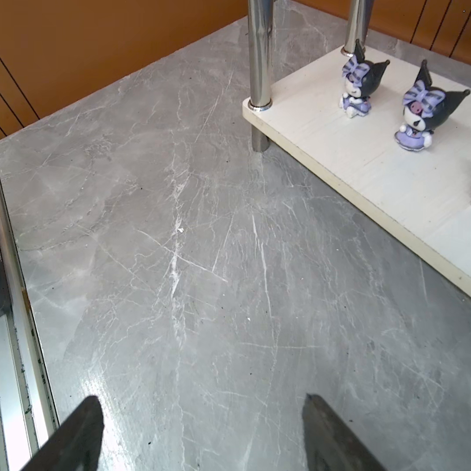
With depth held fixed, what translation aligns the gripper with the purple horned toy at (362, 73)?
Right by 160 mm / up by 97 mm.
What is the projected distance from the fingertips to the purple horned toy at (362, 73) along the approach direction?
279 mm.
